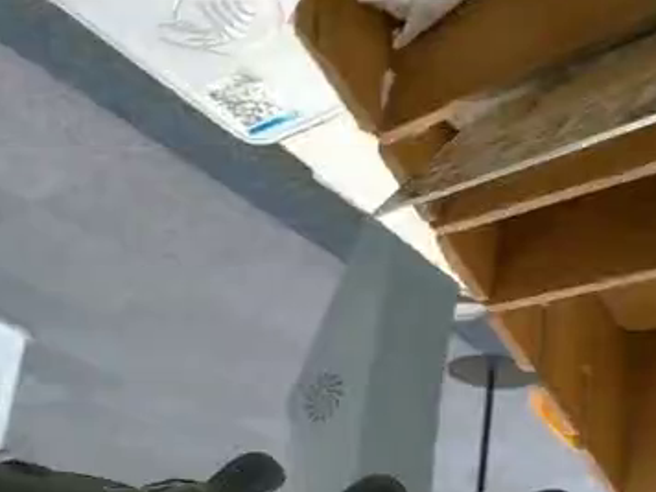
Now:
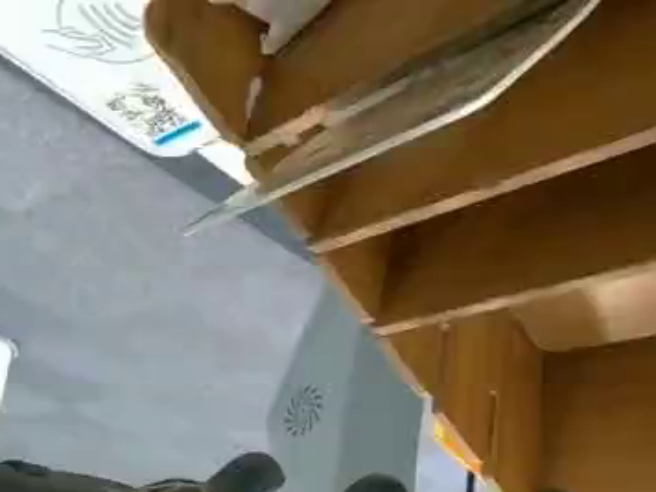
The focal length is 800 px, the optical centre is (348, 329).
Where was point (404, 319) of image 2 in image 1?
[513, 299]
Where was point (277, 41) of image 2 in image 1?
[407, 37]
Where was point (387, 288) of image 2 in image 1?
[498, 270]
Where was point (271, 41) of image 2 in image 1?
[403, 37]
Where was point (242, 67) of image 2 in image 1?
[375, 60]
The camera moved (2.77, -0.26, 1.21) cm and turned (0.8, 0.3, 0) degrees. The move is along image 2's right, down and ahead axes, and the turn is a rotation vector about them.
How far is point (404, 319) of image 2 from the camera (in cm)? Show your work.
Same point in image 1: (513, 299)
Lens distortion: small
Without the rotation = (513, 299) rotated by (-0.8, -0.3, 0) degrees = (509, 310)
Parallax in x = 509 − 404 = 105 px
Pixels from centre = 509 − 348 = 161 px
Depth = (focal length × move right − pixels from centre × move ahead) ÷ parallax = (800 × 2.77 − 161 × 1.21) ÷ 105 = (2216 − 194.81) ÷ 105 = 2021.19 ÷ 105 = 19.2 cm
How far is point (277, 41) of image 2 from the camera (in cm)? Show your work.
Same point in image 1: (407, 37)
Lens distortion: small
Without the rotation = (407, 37) rotated by (-0.8, -0.3, 0) degrees = (403, 50)
Parallax in x = 403 − 277 = 126 px
Pixels from centre = 403 − 348 = 55 px
Depth = (focal length × move right − pixels from centre × move ahead) ÷ parallax = (800 × 2.77 − 55 × 1.21) ÷ 126 = (2216 − 66.55) ÷ 126 = 2149.45 ÷ 126 = 17.1 cm
